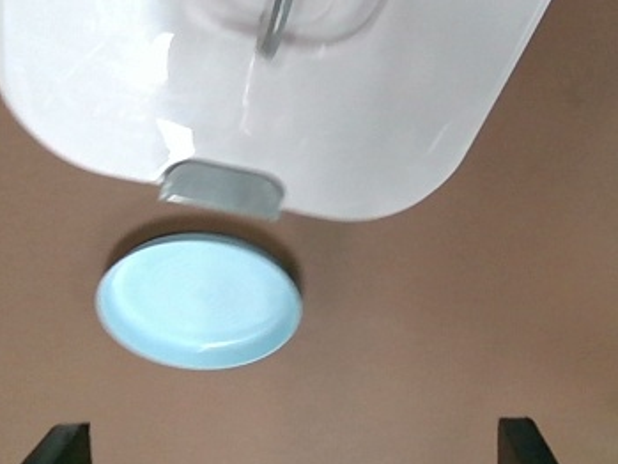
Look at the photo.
Query: Quick check: fingertips to the box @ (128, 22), along the approach axis, how far? Give it in cm.
Result: 15.7 centimeters.
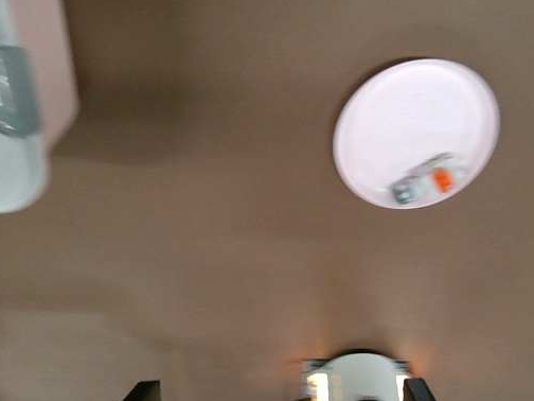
Query: Quick check: fingertips to the pink plate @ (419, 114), along the approach axis, how far? Give it in cm.
Result: 32.6 centimeters.
